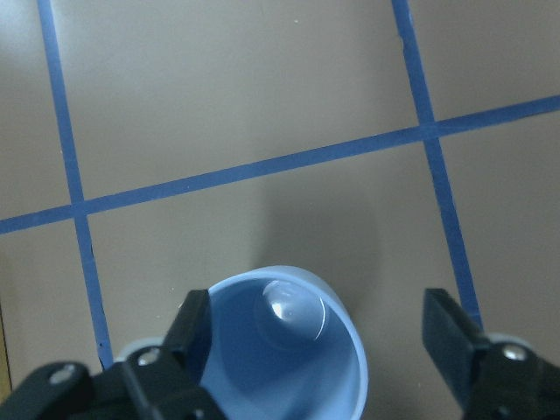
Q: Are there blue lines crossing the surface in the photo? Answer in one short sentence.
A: Yes, blue lines cross the surface.
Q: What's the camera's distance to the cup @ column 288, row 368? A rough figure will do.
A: approximately 24 centimetres
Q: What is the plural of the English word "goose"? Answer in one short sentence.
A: The plural of "goose" is "geese".
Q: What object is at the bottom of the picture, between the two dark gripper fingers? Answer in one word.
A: Cup
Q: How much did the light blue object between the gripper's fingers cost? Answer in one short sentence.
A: The photo doesn't show what it cost, so I can't tell.
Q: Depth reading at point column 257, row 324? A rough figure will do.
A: approximately 26 centimetres
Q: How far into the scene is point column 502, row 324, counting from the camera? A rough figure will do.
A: approximately 25 centimetres
